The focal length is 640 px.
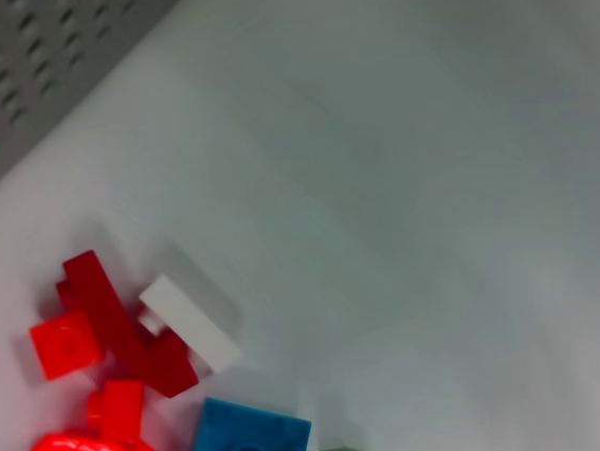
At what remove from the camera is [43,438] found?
170 millimetres

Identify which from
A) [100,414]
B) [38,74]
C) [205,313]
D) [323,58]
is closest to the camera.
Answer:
[38,74]

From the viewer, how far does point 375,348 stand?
0.677ft

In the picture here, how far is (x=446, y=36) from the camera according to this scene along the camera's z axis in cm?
23.9

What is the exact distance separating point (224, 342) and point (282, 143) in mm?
70

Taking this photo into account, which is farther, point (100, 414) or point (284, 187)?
point (284, 187)

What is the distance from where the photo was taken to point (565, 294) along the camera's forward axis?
0.744 feet

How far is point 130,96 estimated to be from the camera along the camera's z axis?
20.4cm

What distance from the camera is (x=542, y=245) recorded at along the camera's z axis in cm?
22.9

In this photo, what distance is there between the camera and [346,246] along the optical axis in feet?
0.694

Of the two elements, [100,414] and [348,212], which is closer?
[100,414]

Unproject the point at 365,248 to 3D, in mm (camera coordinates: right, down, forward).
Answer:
(22, 8, 213)

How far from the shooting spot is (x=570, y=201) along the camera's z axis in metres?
0.237

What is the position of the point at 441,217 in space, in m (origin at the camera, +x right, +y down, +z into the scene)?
(0.048, -0.003, 0.222)

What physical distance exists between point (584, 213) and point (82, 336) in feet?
0.580

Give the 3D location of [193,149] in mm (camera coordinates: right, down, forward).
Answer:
(-34, -24, 206)

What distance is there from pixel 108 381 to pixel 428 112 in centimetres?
13.9

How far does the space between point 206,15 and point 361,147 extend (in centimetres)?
6.8

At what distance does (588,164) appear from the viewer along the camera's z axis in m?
0.243

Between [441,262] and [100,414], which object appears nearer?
[100,414]

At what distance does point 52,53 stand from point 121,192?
56mm

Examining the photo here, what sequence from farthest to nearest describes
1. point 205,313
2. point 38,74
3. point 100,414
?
point 205,313
point 100,414
point 38,74

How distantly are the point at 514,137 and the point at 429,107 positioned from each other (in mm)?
34
